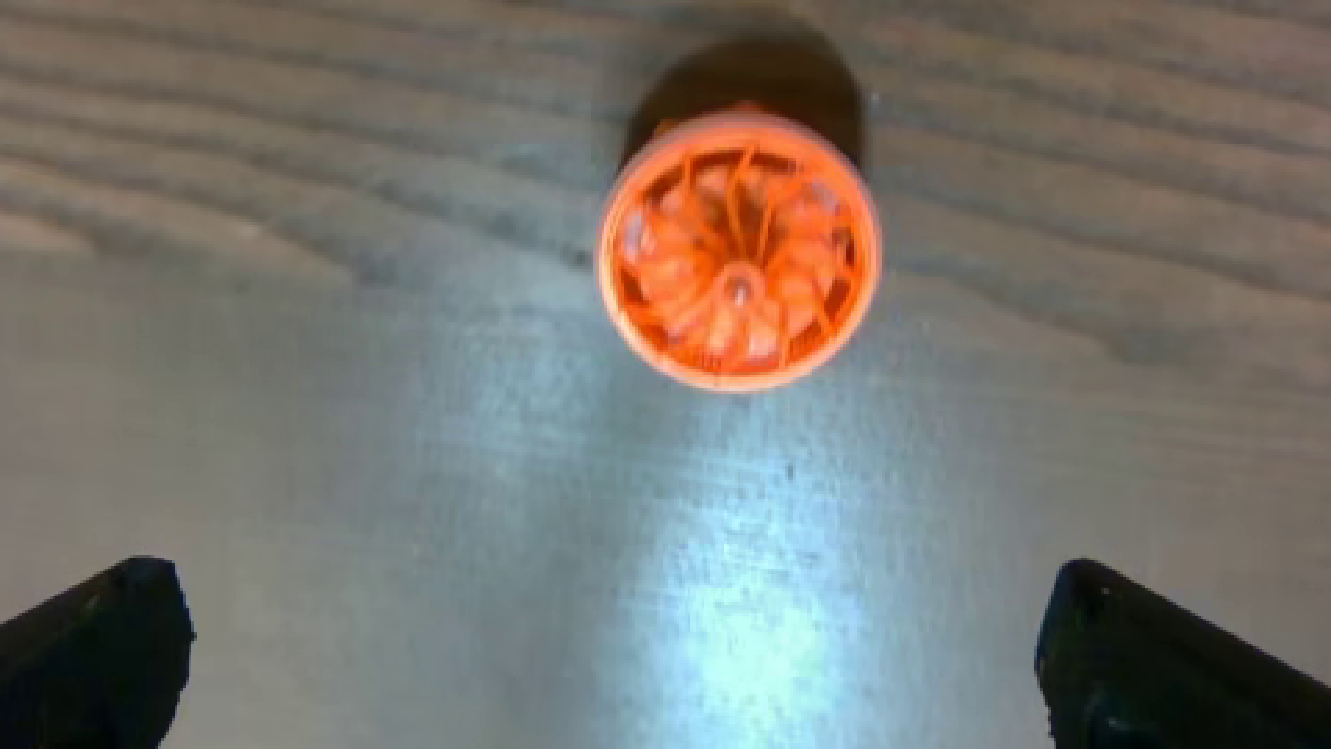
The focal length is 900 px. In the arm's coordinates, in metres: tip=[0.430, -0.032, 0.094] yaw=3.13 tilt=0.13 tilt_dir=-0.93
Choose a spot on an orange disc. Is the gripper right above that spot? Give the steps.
Orange disc: pixel (741, 228)
Spot straight below the gripper: (628, 325)
Offset right in the picture ≈ 0.020 m
Offset up in the picture ≈ 0.019 m
Picture right, in the arm's axes = (cos(yaw), sin(yaw)) = (cos(3.13), sin(3.13)) = (-1.000, 0.012)
Picture up, in the arm's axes = (-sin(yaw), cos(yaw)) = (-0.012, -1.000)
Move = offset right × picture right + offset up × picture up = 0.020 × (-1.000, 0.012) + 0.019 × (-0.012, -1.000) = (-0.020, -0.019) m
Goal = tip + move = (0.430, -0.032) + (-0.020, -0.019) = (0.410, -0.051) m
Length of the move = √((-0.020)² + (-0.019)²) = 0.028 m
Lined up (within 0.02 m)? 0.028 ≥ 0.02, so no
